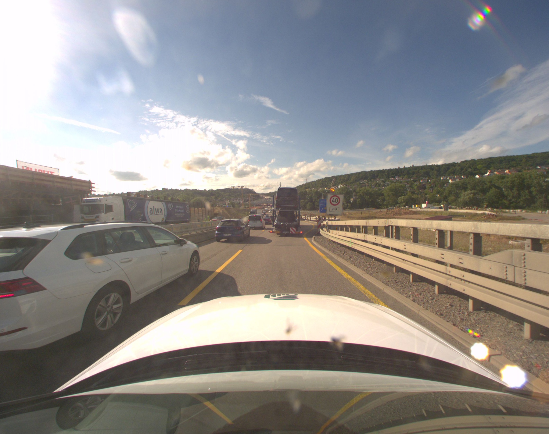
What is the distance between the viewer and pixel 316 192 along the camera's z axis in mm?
16088

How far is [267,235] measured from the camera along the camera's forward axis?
16.5 metres

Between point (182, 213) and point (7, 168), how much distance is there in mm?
18052

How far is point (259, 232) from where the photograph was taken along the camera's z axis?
19659 mm

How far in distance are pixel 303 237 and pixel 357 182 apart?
5617mm

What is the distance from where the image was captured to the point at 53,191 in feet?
71.2

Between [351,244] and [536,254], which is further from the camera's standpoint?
[351,244]

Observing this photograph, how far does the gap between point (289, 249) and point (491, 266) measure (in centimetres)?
743

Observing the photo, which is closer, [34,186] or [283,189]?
[283,189]

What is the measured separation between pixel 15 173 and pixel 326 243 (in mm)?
27061

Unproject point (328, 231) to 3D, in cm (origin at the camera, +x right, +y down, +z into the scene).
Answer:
(269, 81, 1111)

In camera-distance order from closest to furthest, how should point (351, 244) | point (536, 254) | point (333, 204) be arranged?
point (536, 254) → point (351, 244) → point (333, 204)

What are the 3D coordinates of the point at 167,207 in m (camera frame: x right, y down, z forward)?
(-16.00, -1.11, 29.66)

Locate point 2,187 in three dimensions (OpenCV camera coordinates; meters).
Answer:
(-24.37, -2.49, 18.14)

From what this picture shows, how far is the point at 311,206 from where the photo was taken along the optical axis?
1620 cm

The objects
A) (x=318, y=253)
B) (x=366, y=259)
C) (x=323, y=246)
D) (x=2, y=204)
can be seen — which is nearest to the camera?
(x=366, y=259)

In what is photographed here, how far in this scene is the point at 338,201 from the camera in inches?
620

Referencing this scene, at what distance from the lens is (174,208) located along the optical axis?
3141 centimetres

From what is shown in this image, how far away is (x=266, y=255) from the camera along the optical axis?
8200 millimetres

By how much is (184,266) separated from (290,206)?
11803mm

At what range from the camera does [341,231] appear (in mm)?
9533

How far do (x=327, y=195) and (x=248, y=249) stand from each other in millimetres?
8802

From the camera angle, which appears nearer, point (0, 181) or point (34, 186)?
point (0, 181)
